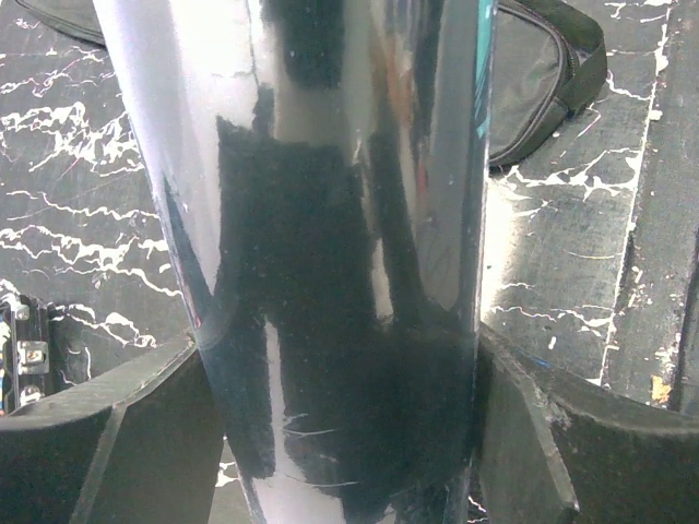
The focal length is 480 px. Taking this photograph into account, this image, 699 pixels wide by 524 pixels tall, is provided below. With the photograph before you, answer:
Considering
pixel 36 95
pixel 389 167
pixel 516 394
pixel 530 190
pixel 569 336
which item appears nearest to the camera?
pixel 389 167

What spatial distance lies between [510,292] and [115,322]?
32.2 cm

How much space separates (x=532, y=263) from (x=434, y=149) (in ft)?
0.74

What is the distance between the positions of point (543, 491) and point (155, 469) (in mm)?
71

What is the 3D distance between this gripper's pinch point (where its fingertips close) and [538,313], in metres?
0.16

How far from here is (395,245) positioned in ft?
0.26

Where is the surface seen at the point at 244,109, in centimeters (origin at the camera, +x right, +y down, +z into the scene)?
(-1.5, -2.1, 6.7)

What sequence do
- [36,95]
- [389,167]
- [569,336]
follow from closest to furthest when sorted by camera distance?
[389,167] → [569,336] → [36,95]

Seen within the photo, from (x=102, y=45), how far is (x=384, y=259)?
0.52 metres

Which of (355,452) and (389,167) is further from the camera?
(355,452)

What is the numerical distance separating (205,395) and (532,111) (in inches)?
9.52

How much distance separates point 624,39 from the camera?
10.98 inches

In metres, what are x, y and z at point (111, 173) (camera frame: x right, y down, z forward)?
(-0.219, -0.082, 0.438)

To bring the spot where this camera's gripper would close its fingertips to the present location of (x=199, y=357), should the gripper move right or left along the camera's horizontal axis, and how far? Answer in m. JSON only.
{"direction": "left", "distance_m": 0.034}

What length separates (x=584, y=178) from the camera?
10.76 inches

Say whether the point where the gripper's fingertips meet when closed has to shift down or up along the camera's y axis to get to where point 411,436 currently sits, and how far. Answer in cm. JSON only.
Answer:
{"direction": "down", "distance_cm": 1.8}

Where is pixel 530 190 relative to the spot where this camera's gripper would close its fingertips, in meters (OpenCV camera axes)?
(0.110, -0.062, 0.135)

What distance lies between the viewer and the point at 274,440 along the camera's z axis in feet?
0.32

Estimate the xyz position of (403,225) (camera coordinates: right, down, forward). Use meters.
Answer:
(0.009, -0.006, 0.077)

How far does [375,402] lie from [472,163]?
48mm

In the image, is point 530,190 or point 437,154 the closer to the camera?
point 437,154

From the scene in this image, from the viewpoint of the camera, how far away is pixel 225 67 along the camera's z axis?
64 millimetres

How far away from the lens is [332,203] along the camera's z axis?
2.86 inches

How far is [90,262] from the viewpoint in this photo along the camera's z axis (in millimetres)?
429

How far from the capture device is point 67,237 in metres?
0.45

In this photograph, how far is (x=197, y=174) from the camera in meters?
0.07

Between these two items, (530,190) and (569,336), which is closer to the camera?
(569,336)
